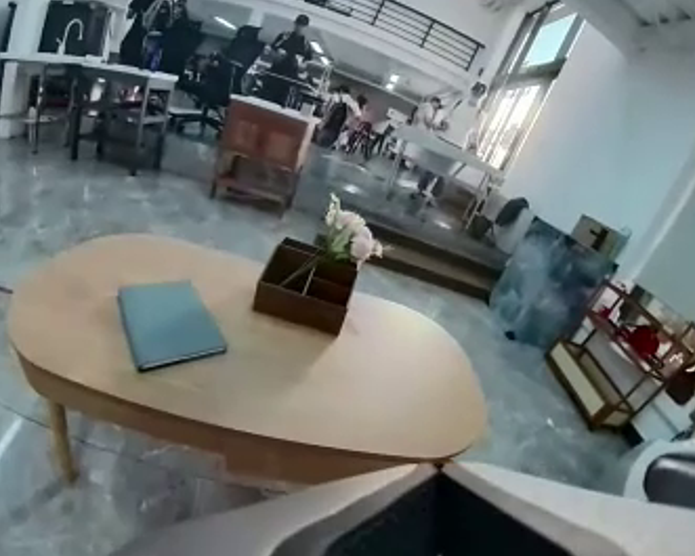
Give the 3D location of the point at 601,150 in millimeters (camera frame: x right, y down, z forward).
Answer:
(2003, -1123, 1978)

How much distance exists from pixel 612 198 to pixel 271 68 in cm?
372.6

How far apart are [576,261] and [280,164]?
211.0 cm

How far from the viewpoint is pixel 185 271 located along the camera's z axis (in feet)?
2.375

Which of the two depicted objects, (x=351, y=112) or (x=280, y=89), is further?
(x=351, y=112)

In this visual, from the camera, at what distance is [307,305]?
660mm

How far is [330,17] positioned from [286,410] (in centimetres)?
677.7

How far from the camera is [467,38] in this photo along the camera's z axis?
191.82 inches

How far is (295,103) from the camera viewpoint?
3.435 metres

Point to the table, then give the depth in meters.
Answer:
(355, 389), 0.563 meters

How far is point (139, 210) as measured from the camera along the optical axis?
188.6 centimetres

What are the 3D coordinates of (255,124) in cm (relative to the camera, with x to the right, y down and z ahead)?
(-67.5, -106.7, 217.4)

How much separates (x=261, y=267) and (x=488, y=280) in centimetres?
209.8

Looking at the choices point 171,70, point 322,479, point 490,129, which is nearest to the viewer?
point 322,479

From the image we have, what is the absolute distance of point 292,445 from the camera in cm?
43.9

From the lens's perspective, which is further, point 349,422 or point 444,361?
point 444,361

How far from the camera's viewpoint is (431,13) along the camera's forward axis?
15.673 ft

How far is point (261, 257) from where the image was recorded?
1831mm
